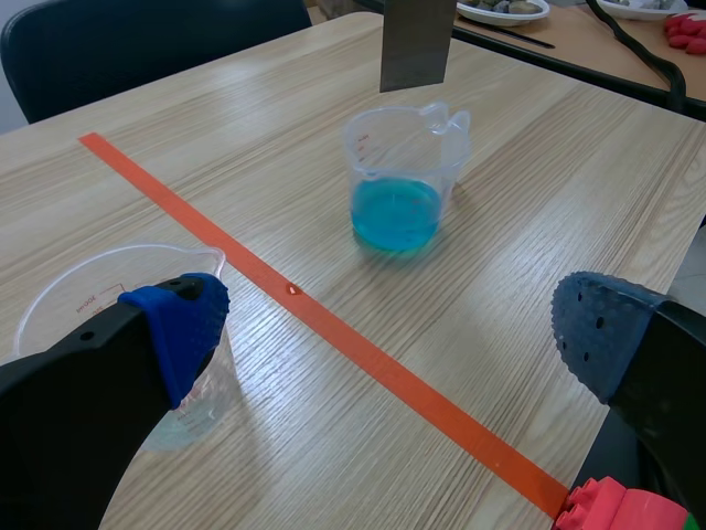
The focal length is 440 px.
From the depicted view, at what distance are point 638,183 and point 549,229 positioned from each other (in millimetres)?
135

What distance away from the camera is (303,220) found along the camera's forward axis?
0.381 m

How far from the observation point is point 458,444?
25.3 centimetres

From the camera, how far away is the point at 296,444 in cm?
25.0

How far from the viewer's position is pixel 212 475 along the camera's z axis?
0.237m

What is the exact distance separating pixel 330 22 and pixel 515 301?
602mm

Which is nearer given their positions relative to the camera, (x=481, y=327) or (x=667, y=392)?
(x=667, y=392)

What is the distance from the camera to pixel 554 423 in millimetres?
264

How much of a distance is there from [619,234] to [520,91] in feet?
0.907

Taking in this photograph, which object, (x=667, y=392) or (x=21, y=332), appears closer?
(x=667, y=392)

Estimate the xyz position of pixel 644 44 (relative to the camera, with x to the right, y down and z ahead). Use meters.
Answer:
(0.463, -0.368, 0.689)

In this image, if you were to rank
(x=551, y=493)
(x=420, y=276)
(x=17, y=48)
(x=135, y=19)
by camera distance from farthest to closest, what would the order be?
(x=135, y=19) > (x=17, y=48) > (x=420, y=276) > (x=551, y=493)

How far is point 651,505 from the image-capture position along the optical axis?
194 mm

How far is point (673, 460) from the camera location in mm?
80

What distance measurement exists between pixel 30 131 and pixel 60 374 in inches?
20.74

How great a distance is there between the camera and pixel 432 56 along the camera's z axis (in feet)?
0.856

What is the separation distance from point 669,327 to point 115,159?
1.576ft

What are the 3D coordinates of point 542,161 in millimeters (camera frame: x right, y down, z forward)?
(196, -118, 455)

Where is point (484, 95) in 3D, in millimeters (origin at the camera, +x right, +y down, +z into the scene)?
(164, -229, 553)

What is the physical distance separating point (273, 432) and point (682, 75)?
0.695m

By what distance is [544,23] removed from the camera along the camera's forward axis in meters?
0.731

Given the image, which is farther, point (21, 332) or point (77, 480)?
point (21, 332)

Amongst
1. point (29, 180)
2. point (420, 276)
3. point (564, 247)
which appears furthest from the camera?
point (29, 180)
